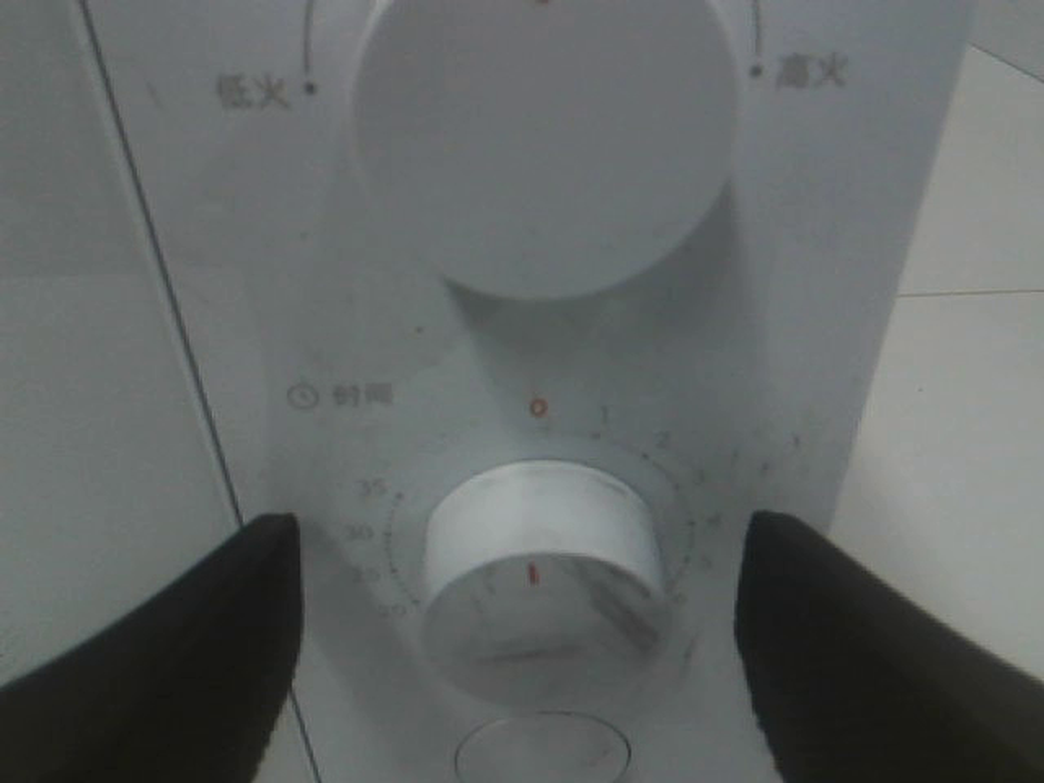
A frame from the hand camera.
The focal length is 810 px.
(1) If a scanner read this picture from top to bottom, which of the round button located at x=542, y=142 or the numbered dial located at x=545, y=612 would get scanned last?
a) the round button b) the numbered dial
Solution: b)
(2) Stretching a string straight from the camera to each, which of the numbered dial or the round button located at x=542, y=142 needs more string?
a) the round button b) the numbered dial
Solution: b)
